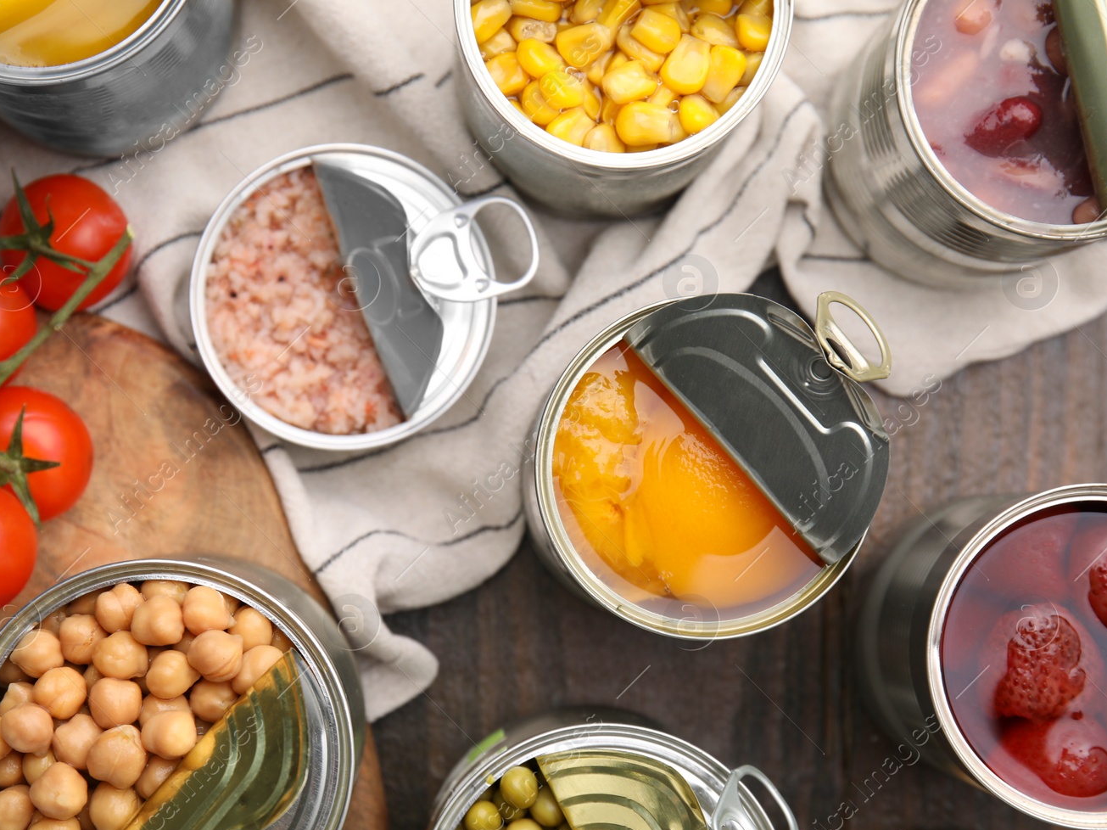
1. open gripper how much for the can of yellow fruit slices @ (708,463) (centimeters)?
roughly 8.4 centimetres
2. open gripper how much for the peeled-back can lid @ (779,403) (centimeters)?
roughly 4.7 centimetres
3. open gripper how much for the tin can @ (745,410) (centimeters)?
roughly 8.2 centimetres
